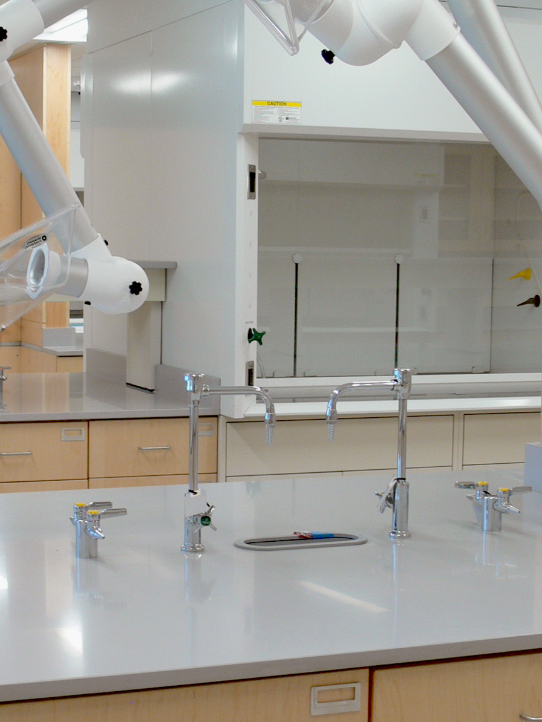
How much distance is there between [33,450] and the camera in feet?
15.3

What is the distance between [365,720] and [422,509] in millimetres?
1230

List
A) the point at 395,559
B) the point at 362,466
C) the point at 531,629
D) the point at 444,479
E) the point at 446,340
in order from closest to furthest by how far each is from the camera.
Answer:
the point at 531,629 < the point at 395,559 < the point at 444,479 < the point at 362,466 < the point at 446,340

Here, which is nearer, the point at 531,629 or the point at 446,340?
the point at 531,629

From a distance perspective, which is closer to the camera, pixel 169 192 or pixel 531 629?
pixel 531 629

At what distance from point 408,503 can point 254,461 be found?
5.91 feet

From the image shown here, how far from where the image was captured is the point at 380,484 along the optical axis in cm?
355

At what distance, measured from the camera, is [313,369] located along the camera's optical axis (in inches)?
220

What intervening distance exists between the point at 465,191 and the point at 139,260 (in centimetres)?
139

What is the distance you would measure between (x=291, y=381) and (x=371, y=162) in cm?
96

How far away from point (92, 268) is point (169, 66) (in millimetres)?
2999

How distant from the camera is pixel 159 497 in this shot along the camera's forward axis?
334 cm

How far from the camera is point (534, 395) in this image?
522 cm

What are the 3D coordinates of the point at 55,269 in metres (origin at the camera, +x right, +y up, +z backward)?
(-0.37, 0.16, -2.38)

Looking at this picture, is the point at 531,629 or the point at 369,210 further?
the point at 369,210

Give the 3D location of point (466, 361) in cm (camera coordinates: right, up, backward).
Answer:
(81, -1, -592)

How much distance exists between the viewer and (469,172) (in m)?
5.81

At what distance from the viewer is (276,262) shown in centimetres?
555

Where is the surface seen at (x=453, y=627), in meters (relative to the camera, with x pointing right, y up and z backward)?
(0.28, -0.41, -2.17)

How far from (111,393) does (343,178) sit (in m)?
1.25

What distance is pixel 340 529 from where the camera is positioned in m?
2.99

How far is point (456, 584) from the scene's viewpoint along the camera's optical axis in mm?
2481

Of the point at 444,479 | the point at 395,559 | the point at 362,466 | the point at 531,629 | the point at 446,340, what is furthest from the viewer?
the point at 446,340
